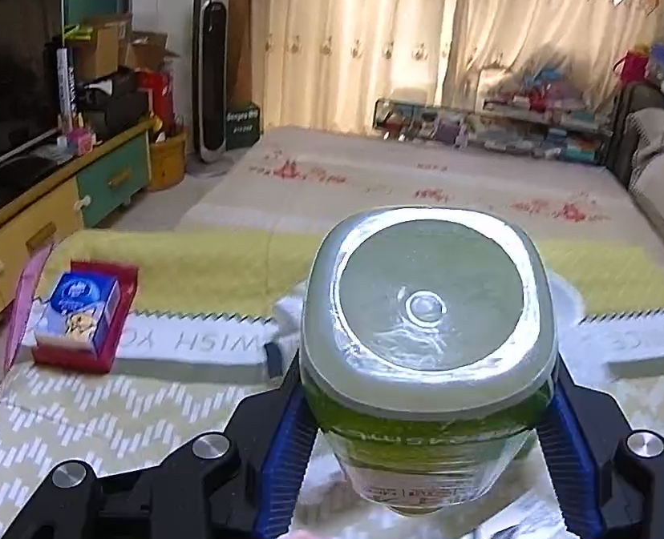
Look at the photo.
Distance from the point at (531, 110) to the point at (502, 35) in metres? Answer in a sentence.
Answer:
It's about 0.50m.
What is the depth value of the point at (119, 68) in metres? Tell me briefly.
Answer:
Somewhere near 1.95m.
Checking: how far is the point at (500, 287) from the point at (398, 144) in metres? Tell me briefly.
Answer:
Roughly 2.48m.
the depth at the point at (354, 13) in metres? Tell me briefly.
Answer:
2.56m from the camera.
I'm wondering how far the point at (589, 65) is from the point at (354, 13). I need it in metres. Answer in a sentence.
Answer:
It's about 1.42m.
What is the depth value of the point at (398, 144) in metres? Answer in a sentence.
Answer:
It's roughly 2.47m from the lens.
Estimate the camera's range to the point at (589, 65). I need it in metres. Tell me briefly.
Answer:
2.44m.
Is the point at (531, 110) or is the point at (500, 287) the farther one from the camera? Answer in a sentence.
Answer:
The point at (531, 110) sits farther back.
